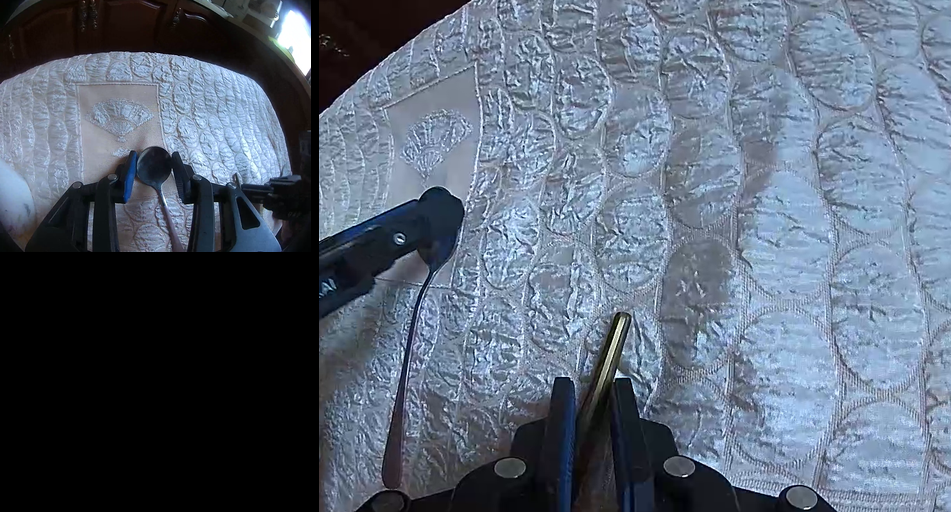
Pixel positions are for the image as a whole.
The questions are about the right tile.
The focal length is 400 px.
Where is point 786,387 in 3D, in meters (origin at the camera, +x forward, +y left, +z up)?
(0.100, -0.043, -0.035)

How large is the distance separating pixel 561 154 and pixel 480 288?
0.070 meters

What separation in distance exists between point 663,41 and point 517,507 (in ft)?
0.563

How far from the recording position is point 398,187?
0.742 ft

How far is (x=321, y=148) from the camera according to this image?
275 mm

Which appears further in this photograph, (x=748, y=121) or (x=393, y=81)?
(x=393, y=81)

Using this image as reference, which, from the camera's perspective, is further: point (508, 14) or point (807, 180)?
point (508, 14)

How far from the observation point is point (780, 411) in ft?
0.320

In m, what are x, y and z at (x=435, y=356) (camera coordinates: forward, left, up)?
(0.160, 0.091, -0.046)

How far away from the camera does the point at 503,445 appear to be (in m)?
0.128

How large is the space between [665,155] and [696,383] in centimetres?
8.5

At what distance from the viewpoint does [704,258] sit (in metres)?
0.128

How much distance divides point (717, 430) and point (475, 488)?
0.068 meters

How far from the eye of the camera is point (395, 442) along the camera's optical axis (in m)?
0.150

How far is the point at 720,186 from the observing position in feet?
0.440

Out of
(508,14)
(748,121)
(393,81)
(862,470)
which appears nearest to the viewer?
(862,470)

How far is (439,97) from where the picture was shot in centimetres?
20.9
